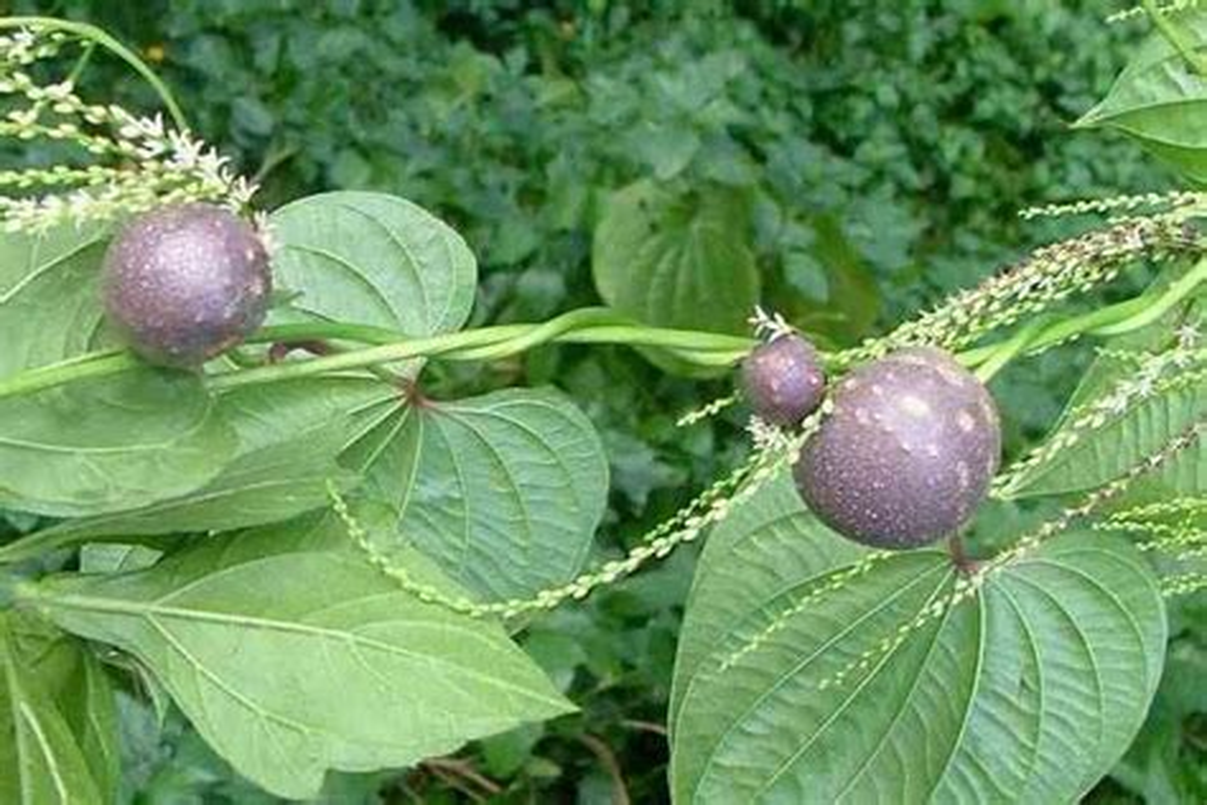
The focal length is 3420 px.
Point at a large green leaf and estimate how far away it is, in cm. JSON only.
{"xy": [261, 464], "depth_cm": 65.5}
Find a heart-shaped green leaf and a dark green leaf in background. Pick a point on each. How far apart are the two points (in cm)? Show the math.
Heart-shaped green leaf: at (492, 487), depth ≈ 74.3 cm
Dark green leaf in background: at (373, 263), depth ≈ 76.9 cm
Gap in the image plane ≈ 5.7 cm
Depth gap = 76.9 - 74.3 = 2.6 cm
Distance = sqrt(gap in the image plane^2 + depth gap^2) = sqrt(5.7^2 + 2.6^2) = 6.3 cm
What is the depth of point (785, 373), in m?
0.603
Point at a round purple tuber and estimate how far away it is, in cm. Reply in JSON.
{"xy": [902, 452], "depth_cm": 58.7}
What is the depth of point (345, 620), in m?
0.638
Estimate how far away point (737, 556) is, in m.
0.736
